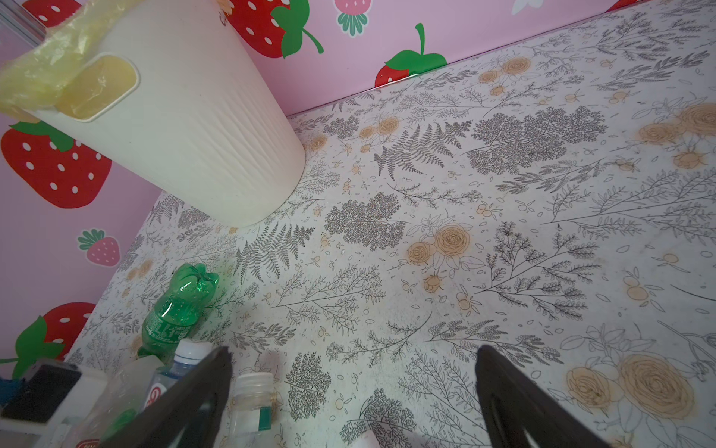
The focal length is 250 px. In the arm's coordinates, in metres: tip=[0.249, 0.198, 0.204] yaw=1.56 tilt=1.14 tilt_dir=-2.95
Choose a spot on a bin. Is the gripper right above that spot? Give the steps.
Bin: at (186, 135)
Where the gripper would land: (432, 393)
Gap right in the picture ≈ -0.223 m
Gap up in the picture ≈ 0.248 m
Picture right, in the arm's axes = (cos(yaw), sin(yaw)) = (cos(1.56), sin(1.56)) = (0.011, 1.000)
Picture up, in the arm's axes = (-sin(yaw), cos(yaw)) = (-1.000, 0.011)
Move = gap right · picture right + gap up · picture up = -0.223 · (0.011, 1.000) + 0.248 · (-1.000, 0.011) = (-0.250, -0.220) m
New position = tip + move = (0.249, 0.198) + (-0.250, -0.220) = (-0.001, -0.022) m
Length of the move = √((-0.250)² + (-0.220)²) = 0.333 m
Lined up (within 0.02 m)? 0.333 ≥ 0.02, so no
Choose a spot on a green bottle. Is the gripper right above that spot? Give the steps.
Green bottle: at (178, 306)
Where the gripper would land: (432, 393)
Gap right in the picture ≈ -0.326 m
Gap up in the picture ≈ 0.103 m
Picture right, in the arm's axes = (cos(yaw), sin(yaw)) = (cos(1.56), sin(1.56)) = (0.011, 1.000)
Picture up, in the arm's axes = (-sin(yaw), cos(yaw)) = (-1.000, 0.011)
Move = gap right · picture right + gap up · picture up = -0.326 · (0.011, 1.000) + 0.103 · (-1.000, 0.011) = (-0.107, -0.325) m
New position = tip + move = (0.249, 0.198) + (-0.107, -0.325) = (0.142, -0.127) m
Length of the move = √((-0.107)² + (-0.325)²) = 0.342 m
Lined up (within 0.02 m)? 0.342 ≥ 0.02, so no
